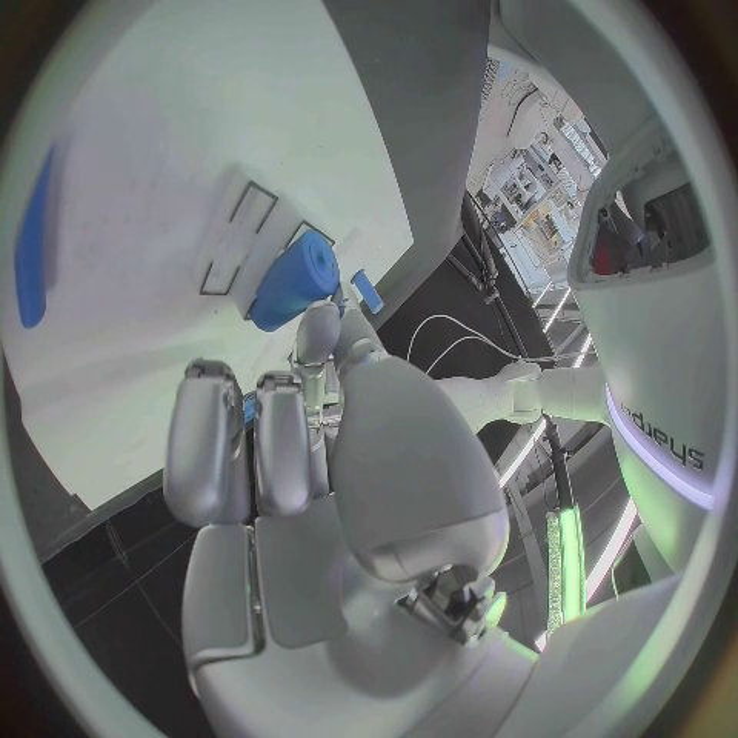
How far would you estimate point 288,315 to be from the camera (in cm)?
12.1

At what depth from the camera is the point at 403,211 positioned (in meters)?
0.20

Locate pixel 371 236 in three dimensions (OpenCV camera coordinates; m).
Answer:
(0.010, -0.107, 0.193)

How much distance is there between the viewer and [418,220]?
0.814 feet

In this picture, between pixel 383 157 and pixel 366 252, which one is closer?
pixel 383 157

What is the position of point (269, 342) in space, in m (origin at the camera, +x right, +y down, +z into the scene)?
(-0.099, -0.022, 0.209)

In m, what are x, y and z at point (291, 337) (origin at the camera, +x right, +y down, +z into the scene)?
(-0.084, -0.029, 0.239)

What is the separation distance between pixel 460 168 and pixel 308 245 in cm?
24.4

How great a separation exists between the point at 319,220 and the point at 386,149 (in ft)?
0.21

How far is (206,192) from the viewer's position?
0.06 metres

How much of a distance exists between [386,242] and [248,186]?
18.4cm

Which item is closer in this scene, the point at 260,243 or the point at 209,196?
the point at 209,196

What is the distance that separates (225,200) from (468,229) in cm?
74.6

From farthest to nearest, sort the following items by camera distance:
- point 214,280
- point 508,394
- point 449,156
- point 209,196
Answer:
point 508,394 > point 449,156 > point 214,280 > point 209,196

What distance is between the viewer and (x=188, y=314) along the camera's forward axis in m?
0.10

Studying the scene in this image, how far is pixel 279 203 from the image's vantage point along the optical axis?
0.286ft

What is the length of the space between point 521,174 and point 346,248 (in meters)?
3.54

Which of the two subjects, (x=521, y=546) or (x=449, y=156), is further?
(x=521, y=546)

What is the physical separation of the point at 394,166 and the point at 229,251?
13.1cm

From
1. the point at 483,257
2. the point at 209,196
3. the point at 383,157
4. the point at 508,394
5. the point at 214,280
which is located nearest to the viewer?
the point at 209,196

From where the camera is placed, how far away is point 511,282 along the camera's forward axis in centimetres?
120.4

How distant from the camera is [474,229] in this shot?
0.56m

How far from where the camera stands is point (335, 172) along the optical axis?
0.10 m
